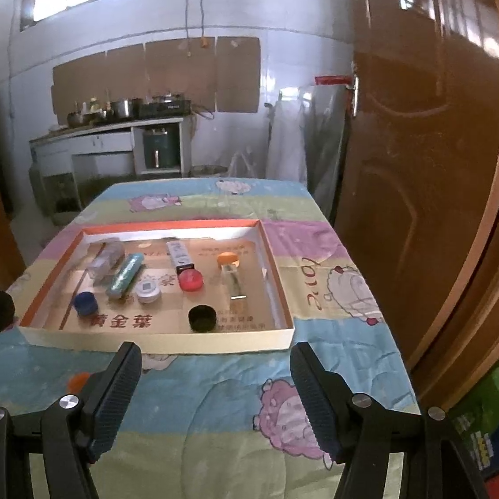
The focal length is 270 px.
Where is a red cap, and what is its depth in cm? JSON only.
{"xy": [189, 278], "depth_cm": 33.2}
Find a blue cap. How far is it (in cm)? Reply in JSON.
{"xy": [84, 302], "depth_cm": 29.9}
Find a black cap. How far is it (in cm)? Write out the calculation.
Location: (201, 316)
Opposite edges: (188, 318), (216, 318)
Apparent span = 216 - 188 = 28 px
Real span ≈ 3.0 cm
Distance = focal length × real span / apparent span = 270 × 3.0 / 28 = 28.9 cm
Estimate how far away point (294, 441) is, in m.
0.188
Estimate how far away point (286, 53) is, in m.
1.542
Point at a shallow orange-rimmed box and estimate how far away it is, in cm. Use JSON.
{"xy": [263, 316], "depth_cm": 30.2}
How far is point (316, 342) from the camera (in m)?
0.271
